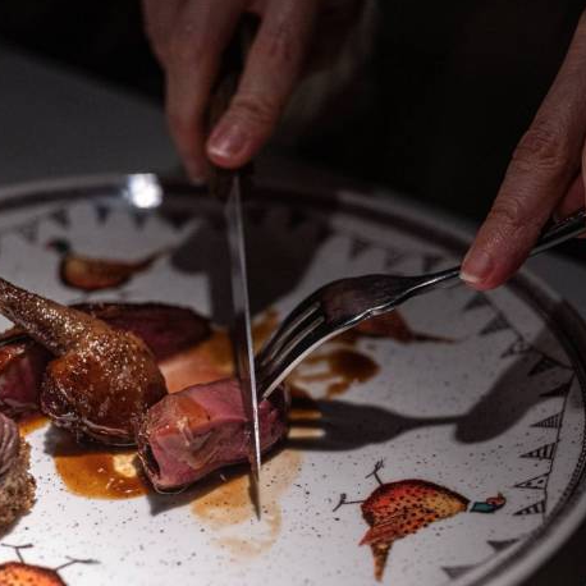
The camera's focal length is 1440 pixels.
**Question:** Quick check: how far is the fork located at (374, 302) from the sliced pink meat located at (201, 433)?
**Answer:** 2.7 in.

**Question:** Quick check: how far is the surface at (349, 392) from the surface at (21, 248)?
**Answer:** 6.2 in.

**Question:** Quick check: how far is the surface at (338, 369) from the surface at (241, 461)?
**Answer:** 2.7 in.

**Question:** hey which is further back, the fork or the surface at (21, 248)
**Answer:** The surface at (21, 248).

